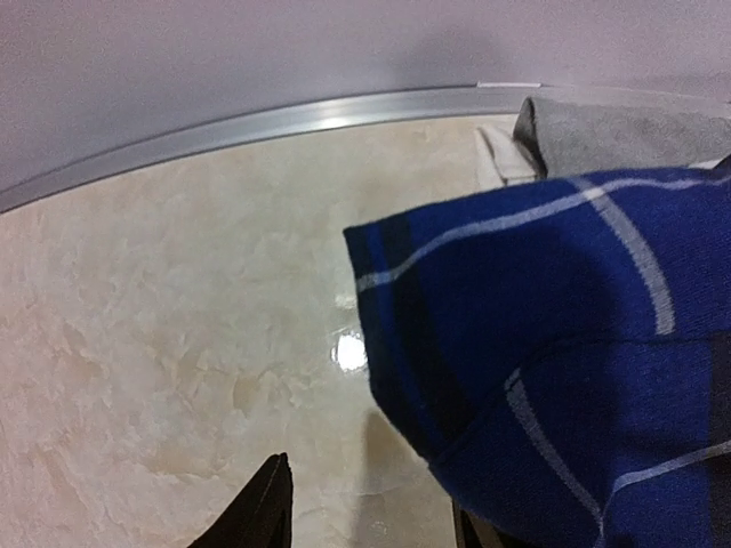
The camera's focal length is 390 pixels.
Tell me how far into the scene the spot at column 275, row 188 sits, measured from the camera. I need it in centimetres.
20.7
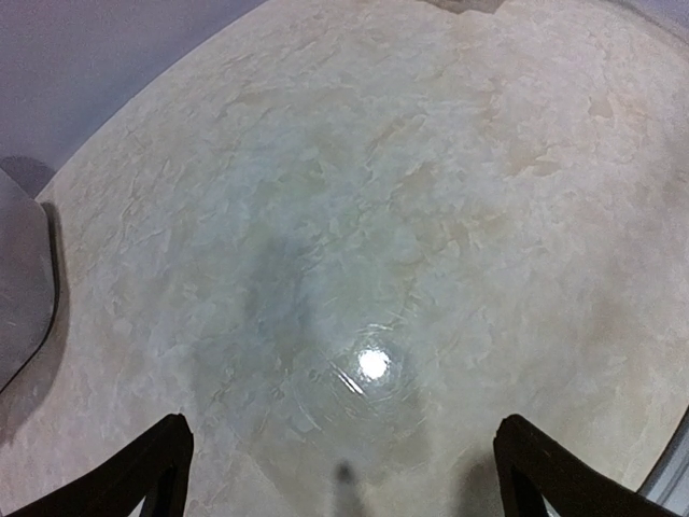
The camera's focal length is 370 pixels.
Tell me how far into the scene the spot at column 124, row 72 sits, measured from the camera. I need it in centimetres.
44.3
